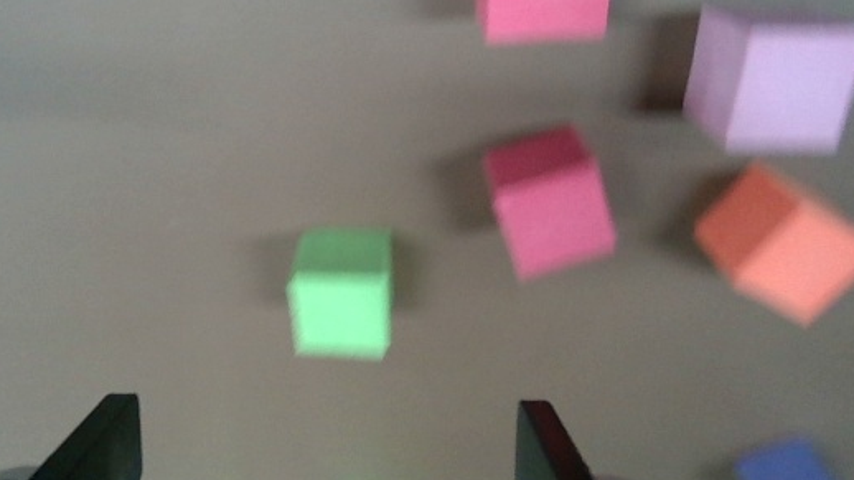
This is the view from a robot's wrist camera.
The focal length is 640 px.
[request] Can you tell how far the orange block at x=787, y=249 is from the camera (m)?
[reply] Its depth is about 0.379 m.
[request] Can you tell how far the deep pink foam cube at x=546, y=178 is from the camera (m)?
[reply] Its depth is about 0.364 m.
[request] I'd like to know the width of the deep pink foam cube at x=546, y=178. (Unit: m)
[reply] Just about 0.062 m.
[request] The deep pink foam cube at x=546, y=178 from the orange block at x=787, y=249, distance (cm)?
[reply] I get 15.6 cm.
